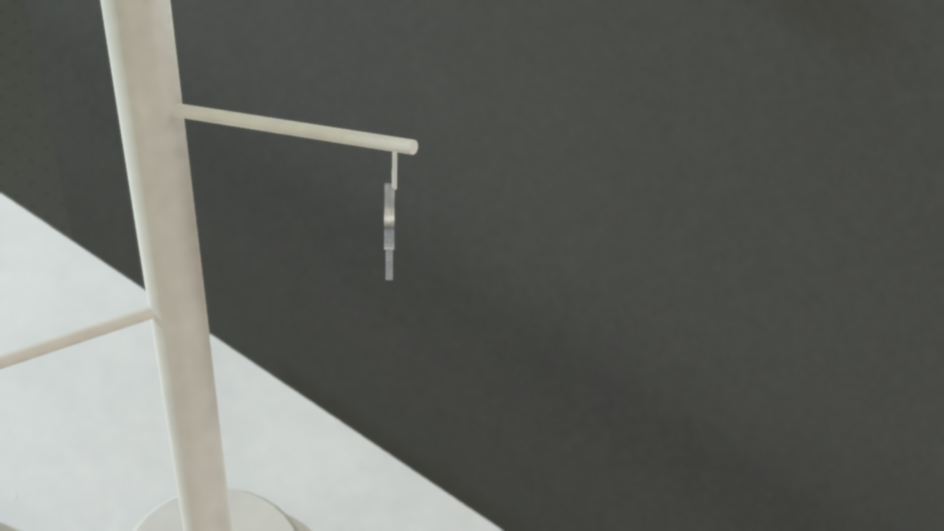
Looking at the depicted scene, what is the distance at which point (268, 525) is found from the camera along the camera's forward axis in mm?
1132

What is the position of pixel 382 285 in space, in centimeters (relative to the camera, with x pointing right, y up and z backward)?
(-5.8, -1.3, -130.8)

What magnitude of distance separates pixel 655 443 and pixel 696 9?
357 mm

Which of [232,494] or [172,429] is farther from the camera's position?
[232,494]

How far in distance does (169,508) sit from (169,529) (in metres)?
0.014

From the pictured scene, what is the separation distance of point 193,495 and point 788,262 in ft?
1.065

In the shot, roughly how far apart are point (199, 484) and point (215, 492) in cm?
1.4

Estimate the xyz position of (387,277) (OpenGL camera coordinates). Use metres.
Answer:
(-0.033, -0.005, -0.803)

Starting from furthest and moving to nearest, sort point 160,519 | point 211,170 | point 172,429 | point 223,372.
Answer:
point 211,170 > point 223,372 > point 160,519 > point 172,429

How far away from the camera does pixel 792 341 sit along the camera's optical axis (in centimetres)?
106.9

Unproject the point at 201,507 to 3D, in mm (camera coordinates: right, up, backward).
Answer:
(-139, -124, -1040)

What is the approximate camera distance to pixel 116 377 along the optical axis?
1.205m

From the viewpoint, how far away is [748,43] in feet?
3.084

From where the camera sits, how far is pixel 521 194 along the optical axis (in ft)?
3.737

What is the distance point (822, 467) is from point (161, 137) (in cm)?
47.9

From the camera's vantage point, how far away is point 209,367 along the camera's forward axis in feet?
3.130

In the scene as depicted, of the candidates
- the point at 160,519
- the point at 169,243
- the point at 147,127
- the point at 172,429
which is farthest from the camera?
the point at 160,519

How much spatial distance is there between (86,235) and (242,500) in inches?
18.31

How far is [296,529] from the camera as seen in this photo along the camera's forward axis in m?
1.133

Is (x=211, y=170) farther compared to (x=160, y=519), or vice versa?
(x=211, y=170)

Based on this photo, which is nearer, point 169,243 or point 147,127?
point 147,127

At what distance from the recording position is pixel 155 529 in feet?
3.699

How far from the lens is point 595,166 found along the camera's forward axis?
107.8 cm
